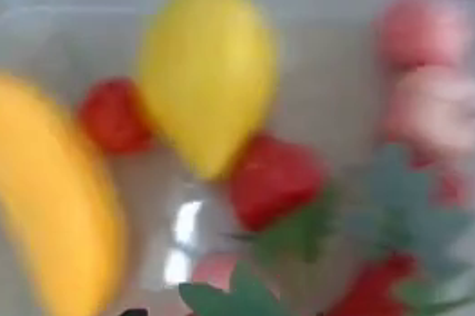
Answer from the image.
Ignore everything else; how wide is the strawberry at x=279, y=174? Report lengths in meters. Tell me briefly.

The strawberry at x=279, y=174 is roughly 0.03 meters across.

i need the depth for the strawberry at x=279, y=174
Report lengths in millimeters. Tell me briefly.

The distance from the camera to the strawberry at x=279, y=174 is 177 millimeters.

